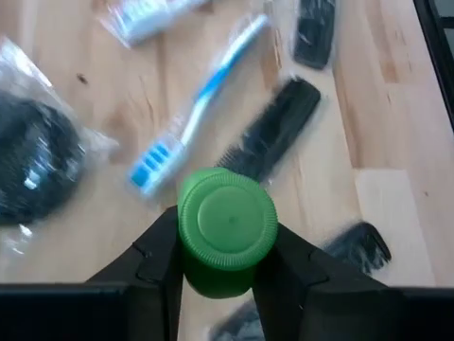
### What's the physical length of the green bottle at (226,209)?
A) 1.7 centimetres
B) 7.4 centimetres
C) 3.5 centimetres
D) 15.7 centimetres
C)

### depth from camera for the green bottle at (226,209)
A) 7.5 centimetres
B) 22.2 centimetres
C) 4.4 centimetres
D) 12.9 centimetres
A)

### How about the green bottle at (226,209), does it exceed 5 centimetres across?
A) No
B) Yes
A)

